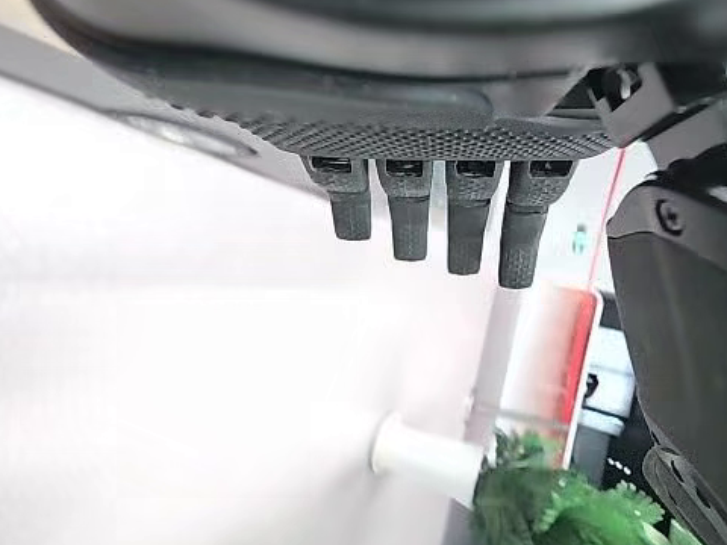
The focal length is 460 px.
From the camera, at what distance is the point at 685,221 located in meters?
0.059

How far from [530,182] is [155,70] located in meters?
0.100

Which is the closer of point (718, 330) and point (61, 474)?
point (718, 330)

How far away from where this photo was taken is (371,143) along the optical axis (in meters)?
0.093

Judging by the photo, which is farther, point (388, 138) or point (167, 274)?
point (167, 274)

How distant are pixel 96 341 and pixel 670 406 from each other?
87.8 centimetres

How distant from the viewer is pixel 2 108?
2.099 ft

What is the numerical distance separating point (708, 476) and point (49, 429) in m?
0.891

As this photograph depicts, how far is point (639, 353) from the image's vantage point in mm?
81

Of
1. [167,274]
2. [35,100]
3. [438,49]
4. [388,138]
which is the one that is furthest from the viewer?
[167,274]

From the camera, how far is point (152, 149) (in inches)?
32.93

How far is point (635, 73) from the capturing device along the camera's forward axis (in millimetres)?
54

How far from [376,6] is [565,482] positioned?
1.398 metres

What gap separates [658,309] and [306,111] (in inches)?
2.46

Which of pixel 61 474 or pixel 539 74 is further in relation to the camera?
pixel 61 474

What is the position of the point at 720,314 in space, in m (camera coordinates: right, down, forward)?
(0.050, 0.006, 0.058)

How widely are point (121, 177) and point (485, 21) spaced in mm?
855

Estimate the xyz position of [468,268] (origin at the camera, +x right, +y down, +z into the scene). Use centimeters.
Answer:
(4.3, -0.2, 18.4)

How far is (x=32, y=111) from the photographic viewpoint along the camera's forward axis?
671 millimetres

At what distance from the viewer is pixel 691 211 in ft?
0.187

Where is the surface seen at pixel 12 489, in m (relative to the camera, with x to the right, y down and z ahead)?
(-0.498, 0.314, 0.727)

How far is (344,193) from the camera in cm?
14.5

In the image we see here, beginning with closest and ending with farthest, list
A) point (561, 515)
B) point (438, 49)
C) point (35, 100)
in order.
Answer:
point (438, 49)
point (35, 100)
point (561, 515)
